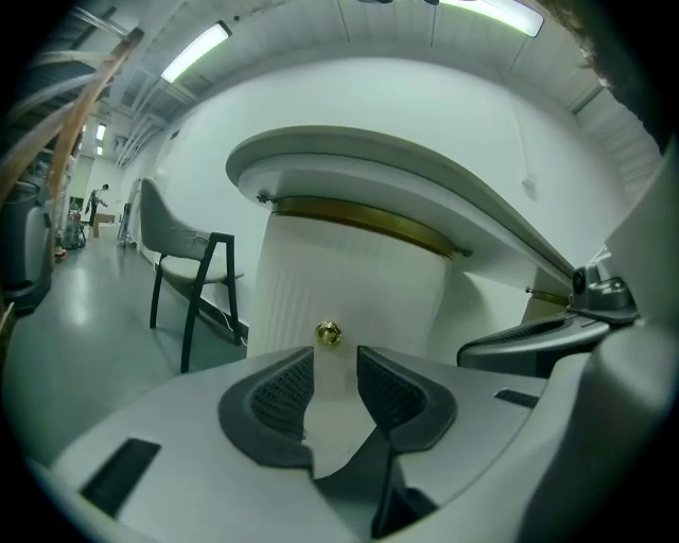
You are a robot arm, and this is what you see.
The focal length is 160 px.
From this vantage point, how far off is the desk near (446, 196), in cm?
11.7 cm
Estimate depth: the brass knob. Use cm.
16.8 cm
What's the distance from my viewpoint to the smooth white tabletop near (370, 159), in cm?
11.2 cm
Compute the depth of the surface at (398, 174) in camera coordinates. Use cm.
11.4 cm
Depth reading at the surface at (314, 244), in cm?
18.2 cm
